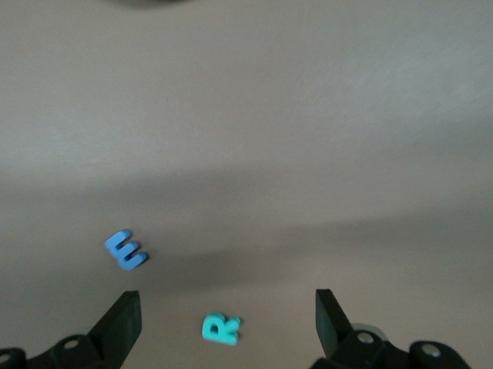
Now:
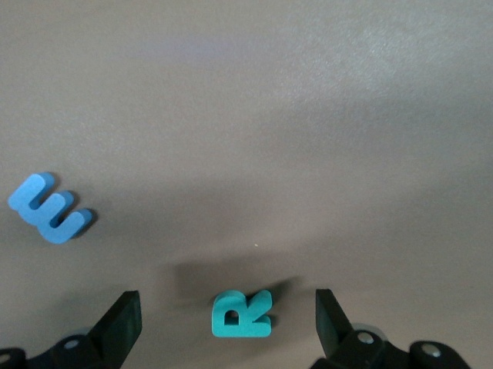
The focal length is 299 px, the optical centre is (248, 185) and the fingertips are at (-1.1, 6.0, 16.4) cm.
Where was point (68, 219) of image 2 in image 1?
[134, 257]
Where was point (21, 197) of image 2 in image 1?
[111, 242]
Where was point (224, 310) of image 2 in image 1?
[210, 324]
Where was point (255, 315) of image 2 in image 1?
[228, 330]
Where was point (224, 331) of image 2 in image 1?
[209, 336]
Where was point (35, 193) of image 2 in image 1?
[118, 241]
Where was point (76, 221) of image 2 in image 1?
[138, 258]
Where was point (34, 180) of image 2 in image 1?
[119, 234]
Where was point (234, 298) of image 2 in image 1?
[218, 318]
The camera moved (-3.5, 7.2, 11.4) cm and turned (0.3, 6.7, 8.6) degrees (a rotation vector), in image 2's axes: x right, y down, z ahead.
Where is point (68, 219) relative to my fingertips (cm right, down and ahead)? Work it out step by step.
Match in image 1: (134, 257)
Lens distortion: small
With the camera's turn undone = (134, 257) rotated by (-0.3, -6.7, -8.6) degrees = (105, 282)
Parallax in y = 282 - 219 = 63 px
Pixels from centre = 282 - 185 = 97 px
Depth = (focal length * move down - pixels from centre * move ahead) / parallax = (299 * 7.2 - 97 * 11.4) / 63 = (2152.8 - 1105.8) / 63 = 1047 / 63 = 16.6 cm
Right of the camera = (x - centre x) * depth / focal length = (68 - 248) * 16.6 / 299 = -10.0 cm
Down from the camera = (y - centre y) * depth / focal length = (219 - 185) * 16.6 / 299 = 1.9 cm
Offset = (right, down, depth) - fingertips = (-10.0, 1.9, 16.6) - (-1.1, 6.0, 16.4) = (-8.9, -4.1, 0.2) cm
Would the fingertips close on that exact spot? no
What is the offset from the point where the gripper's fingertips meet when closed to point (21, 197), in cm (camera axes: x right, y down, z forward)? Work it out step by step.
Match in image 1: (111, 242)
Lens distortion: small
With the camera's turn undone = (111, 242) rotated by (-0.3, -6.7, -8.6) degrees = (77, 271)
Parallax in y = 271 - 197 = 74 px
Pixels from centre = 271 - 185 = 86 px
Depth = (focal length * move down - pixels from centre * move ahead) / parallax = (299 * 7.2 - 86 * 11.4) / 74 = (2152.8 - 980.4) / 74 = 1172.4 / 74 = 15.8 cm
Right of the camera = (x - centre x) * depth / focal length = (21 - 248) * 15.8 / 299 = -12.0 cm
Down from the camera = (y - centre y) * depth / focal length = (197 - 185) * 15.8 / 299 = 0.6 cm
Offset = (right, down, depth) - fingertips = (-12.0, 0.6, 15.8) - (-1.1, 6.0, 16.4) = (-10.9, -5.4, -0.6) cm
Would the fingertips close on that exact spot? no
